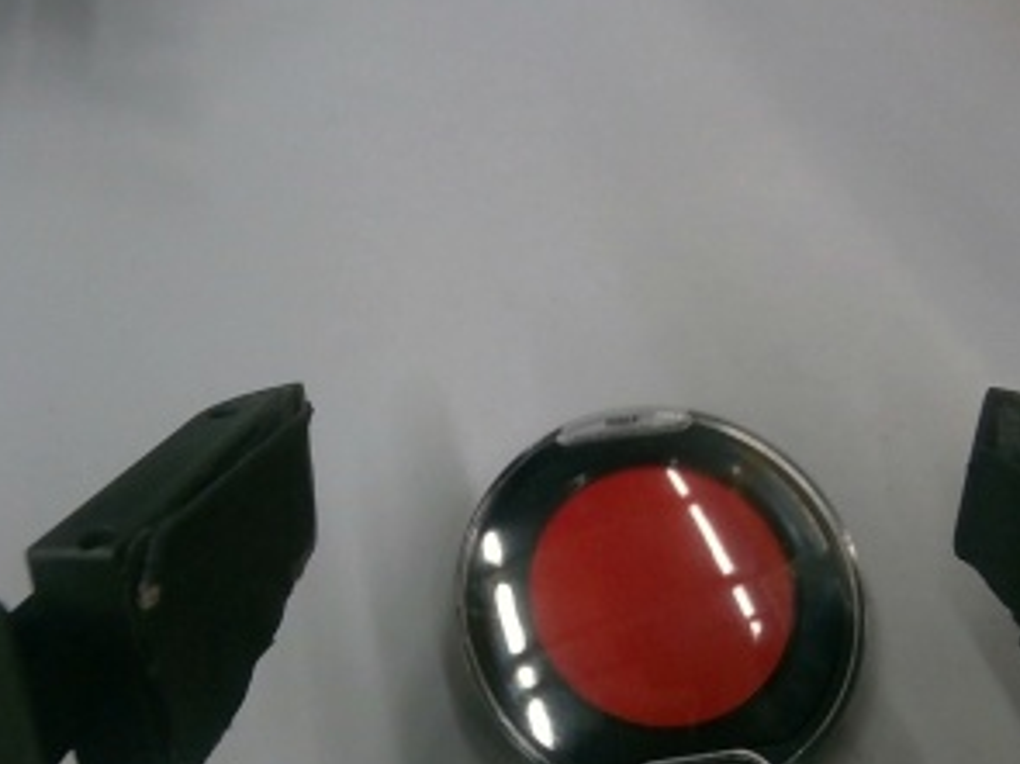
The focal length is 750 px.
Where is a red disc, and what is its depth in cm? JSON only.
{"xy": [665, 575], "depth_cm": 11.5}
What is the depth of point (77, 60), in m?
0.218
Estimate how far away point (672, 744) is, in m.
0.102
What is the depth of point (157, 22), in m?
0.226
